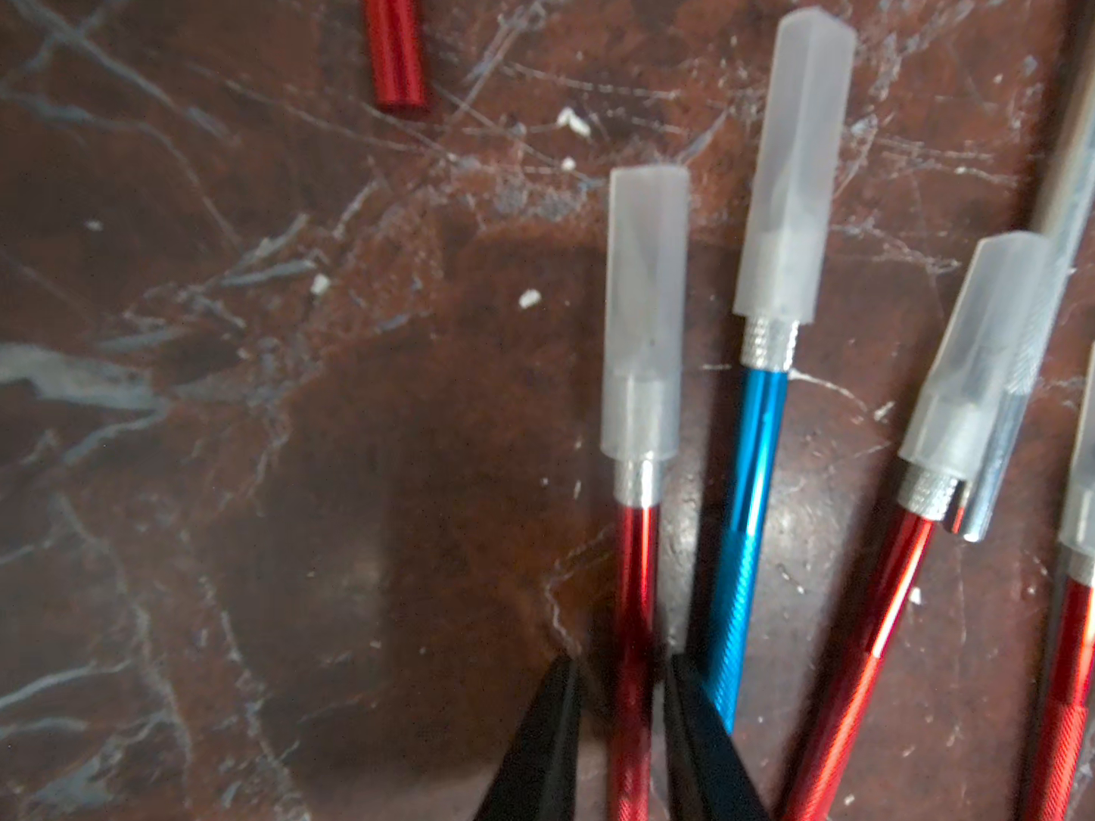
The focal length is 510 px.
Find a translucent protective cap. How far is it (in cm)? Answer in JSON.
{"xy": [787, 226], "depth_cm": 7.6}
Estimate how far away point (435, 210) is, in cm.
7.7
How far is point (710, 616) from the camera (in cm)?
9.5
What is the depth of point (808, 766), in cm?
10.6
